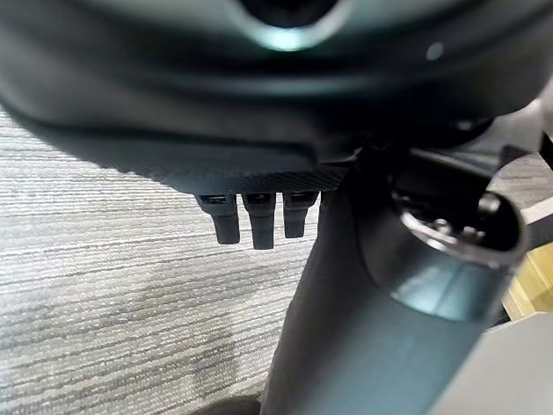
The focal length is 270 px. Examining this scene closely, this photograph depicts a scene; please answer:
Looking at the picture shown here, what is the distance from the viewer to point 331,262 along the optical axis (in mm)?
81

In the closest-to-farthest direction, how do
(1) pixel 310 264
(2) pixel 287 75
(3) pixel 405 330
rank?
(2) pixel 287 75
(3) pixel 405 330
(1) pixel 310 264

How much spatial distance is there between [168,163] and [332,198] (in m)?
0.050

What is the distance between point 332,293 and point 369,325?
0.044 ft

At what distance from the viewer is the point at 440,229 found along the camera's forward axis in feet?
0.206

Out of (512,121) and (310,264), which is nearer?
(512,121)

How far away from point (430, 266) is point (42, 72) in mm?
85

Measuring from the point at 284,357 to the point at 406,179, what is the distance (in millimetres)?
89

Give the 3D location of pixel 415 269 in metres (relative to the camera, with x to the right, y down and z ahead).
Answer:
(0.033, 0.015, 0.062)

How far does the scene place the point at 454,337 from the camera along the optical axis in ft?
0.217

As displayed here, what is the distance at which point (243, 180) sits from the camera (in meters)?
0.082

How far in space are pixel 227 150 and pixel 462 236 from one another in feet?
0.197

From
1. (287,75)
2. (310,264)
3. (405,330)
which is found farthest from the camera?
(310,264)

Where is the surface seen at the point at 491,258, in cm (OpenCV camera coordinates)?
(4.9, 1.2, 5.8)

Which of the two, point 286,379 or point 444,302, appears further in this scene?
point 286,379

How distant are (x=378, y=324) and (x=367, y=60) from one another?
63mm

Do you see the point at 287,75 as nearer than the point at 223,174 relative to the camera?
Yes

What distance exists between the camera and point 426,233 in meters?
0.061

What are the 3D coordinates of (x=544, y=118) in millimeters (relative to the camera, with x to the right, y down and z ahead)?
(64, -21, 61)

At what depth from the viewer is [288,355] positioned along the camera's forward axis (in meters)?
0.107

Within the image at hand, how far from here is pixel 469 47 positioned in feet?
0.143

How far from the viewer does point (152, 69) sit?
4.6 cm

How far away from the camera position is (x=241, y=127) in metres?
0.057
